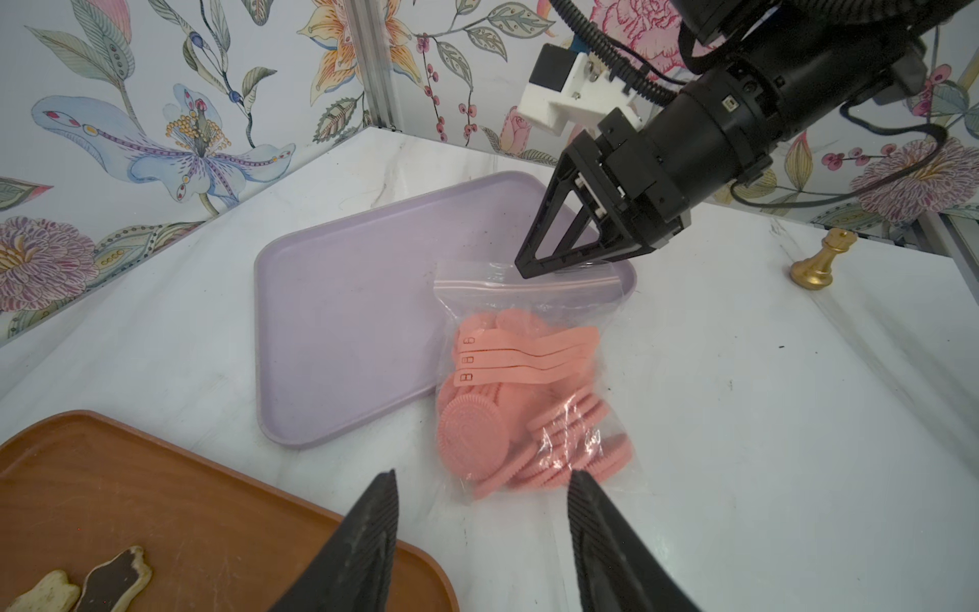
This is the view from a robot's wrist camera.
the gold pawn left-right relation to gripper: Right.
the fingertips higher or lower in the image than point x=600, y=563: Higher.
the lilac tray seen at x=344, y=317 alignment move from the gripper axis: Left by 116mm and down by 55mm.
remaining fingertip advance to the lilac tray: 186mm.
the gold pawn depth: 288mm.
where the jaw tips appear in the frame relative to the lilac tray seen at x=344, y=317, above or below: Below.
